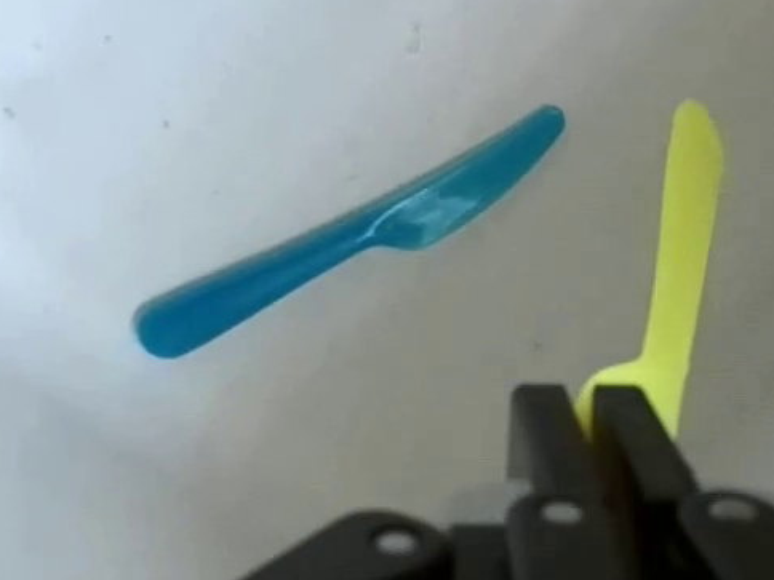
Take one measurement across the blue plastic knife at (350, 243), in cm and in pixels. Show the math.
True size ≈ 16.9 cm
Opposite edges: (142, 346), (553, 143)
Apparent size = √((553 − 142)² + (346 − 143)²) = 458 px
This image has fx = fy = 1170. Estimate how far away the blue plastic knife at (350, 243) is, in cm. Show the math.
Depth = focal length × true size / apparent size = 1170 × 16.9 / 458 = 43.2 cm
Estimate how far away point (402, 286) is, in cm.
44.3
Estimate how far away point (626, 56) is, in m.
0.416
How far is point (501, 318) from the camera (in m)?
0.456
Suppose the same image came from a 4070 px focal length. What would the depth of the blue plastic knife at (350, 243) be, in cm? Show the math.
Depth = focal length × true size / apparent size = 4070 × 16.9 / 458 = 150.2 cm
